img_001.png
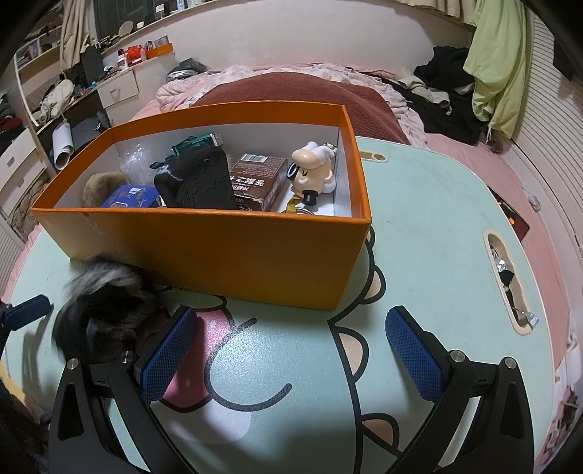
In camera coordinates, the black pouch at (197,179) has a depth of 10.6 centimeters.
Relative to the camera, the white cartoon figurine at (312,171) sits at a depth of 14.9 centimeters.
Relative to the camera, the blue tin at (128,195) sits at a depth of 14.9 centimeters.
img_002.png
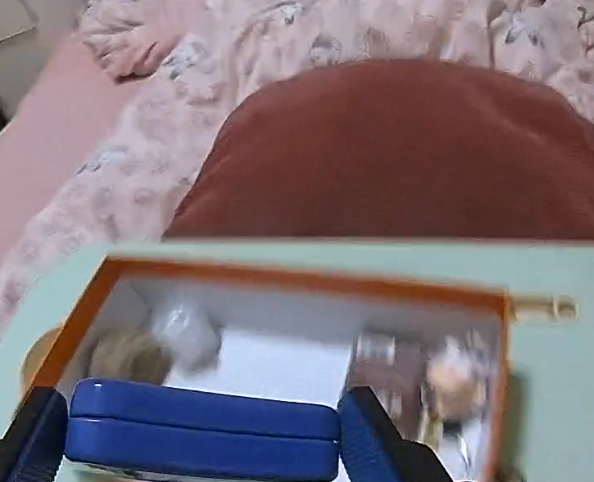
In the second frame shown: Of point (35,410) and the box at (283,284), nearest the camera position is point (35,410).
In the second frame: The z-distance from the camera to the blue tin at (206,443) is 9.4 centimeters.
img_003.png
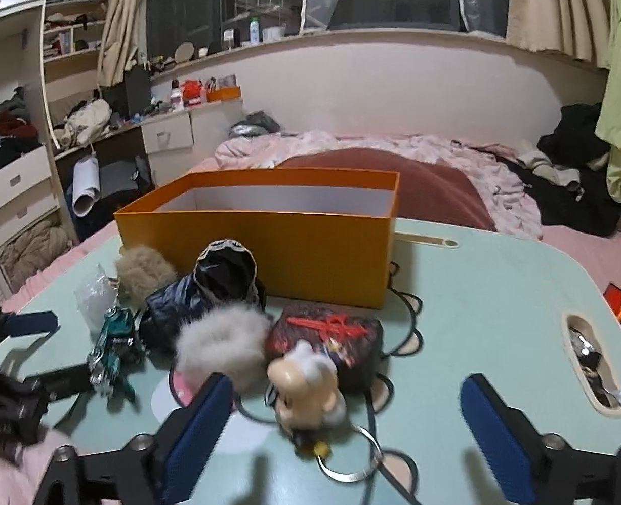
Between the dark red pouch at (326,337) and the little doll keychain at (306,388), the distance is 3.7 centimeters.
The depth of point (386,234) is 18.0 centimeters.
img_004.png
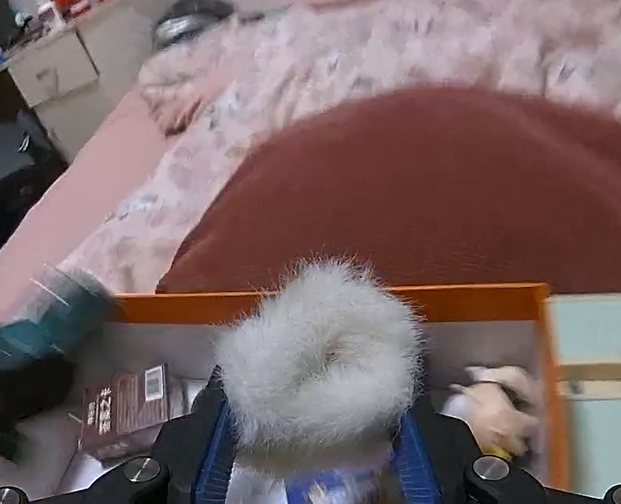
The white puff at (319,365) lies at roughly 11.5 centimeters from the camera.
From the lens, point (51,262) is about 73.4 centimeters away.
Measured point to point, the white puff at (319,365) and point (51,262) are 76.5 centimeters apart.
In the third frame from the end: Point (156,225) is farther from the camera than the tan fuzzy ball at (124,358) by 27.5 centimeters.
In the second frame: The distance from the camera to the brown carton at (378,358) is 26.5 centimeters.
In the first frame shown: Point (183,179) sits 9.9 centimeters from the camera.
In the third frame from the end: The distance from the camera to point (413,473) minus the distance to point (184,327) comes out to -21.3 centimeters.
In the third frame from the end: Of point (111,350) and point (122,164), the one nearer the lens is point (111,350).
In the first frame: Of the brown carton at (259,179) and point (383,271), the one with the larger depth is the brown carton at (259,179).
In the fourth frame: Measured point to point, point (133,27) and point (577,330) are 143.1 centimeters apart.
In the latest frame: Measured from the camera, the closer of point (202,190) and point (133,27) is point (202,190).
